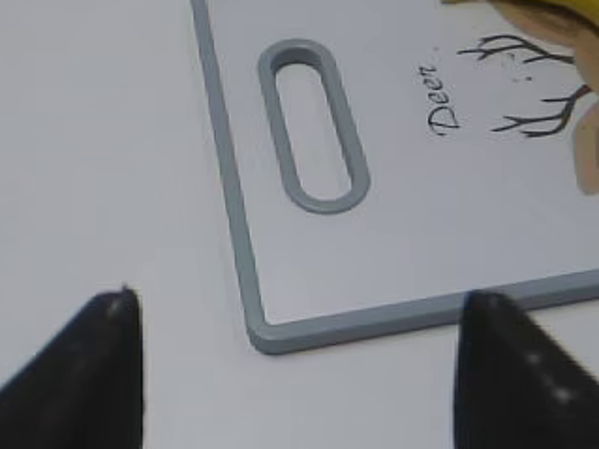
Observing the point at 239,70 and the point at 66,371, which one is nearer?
the point at 66,371

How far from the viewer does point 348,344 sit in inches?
15.11

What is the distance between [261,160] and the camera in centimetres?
43.2

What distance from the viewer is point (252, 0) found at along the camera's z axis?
19.52 inches

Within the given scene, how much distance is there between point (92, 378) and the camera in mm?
95

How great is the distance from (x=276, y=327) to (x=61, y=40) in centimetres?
21.3

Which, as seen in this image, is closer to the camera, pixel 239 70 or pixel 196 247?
pixel 196 247

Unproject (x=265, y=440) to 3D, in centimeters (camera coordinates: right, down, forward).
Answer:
(-1.3, 8.1, 36.2)

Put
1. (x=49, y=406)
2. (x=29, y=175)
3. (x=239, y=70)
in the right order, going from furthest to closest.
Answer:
(x=239, y=70), (x=29, y=175), (x=49, y=406)

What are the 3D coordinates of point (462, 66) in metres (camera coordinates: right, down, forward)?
(0.083, -0.080, 0.462)

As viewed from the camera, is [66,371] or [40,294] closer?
[66,371]

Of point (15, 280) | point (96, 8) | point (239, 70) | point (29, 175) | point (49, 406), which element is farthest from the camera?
point (96, 8)

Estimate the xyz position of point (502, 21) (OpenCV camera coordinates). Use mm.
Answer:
(107, -107, 480)

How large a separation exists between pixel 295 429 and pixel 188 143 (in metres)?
0.151

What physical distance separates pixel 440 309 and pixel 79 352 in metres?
0.299

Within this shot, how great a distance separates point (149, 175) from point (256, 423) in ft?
0.433

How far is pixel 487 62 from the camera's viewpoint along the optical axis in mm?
463

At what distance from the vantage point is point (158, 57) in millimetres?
479

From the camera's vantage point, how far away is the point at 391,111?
447 mm

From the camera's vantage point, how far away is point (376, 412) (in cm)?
36.7

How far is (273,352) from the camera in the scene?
15.03 inches

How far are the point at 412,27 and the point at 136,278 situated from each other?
0.197 metres

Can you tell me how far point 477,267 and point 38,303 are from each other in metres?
0.187
